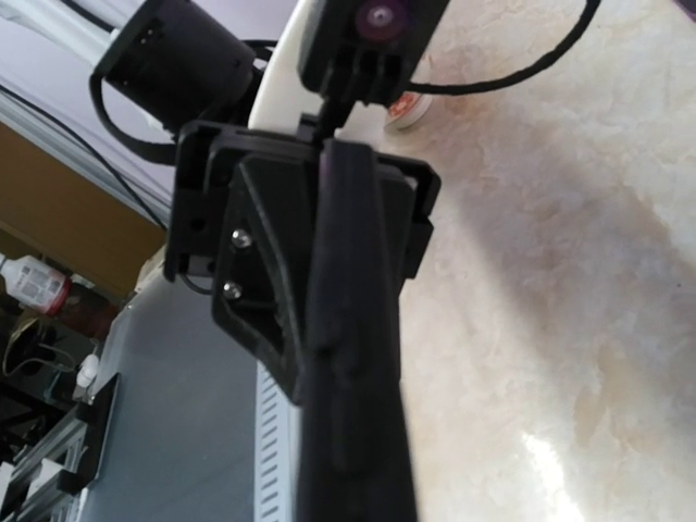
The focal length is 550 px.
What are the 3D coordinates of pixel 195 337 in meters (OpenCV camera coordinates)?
(-0.165, 0.085, 0.608)

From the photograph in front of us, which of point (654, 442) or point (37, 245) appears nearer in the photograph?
point (654, 442)

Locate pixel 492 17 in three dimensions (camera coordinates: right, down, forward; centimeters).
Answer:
(14.6, -23.7, 50.5)

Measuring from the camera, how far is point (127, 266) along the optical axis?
1.58m

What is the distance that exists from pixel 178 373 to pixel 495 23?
1.601 ft

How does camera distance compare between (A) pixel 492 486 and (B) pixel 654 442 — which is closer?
(B) pixel 654 442

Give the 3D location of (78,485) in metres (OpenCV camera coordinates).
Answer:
(-0.328, 0.278, 0.622)

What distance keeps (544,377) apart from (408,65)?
0.577ft

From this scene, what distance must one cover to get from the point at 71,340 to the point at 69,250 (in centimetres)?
185.5

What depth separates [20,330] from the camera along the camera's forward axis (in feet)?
9.72

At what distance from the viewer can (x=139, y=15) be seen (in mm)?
216

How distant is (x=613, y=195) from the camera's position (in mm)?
292

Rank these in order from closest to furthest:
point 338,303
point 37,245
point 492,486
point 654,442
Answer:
point 338,303
point 654,442
point 492,486
point 37,245

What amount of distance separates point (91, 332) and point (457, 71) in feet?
2.42

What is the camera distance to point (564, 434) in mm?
241

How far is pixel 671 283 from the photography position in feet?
0.78

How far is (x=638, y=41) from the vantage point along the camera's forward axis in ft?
1.10

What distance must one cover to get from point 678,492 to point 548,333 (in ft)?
0.35

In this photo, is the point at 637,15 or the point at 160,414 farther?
the point at 160,414

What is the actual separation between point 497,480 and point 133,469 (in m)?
0.44

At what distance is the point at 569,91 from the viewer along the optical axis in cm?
36.6

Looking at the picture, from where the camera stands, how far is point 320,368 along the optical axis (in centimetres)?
6.7

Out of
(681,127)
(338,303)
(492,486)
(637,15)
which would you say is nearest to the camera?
(338,303)
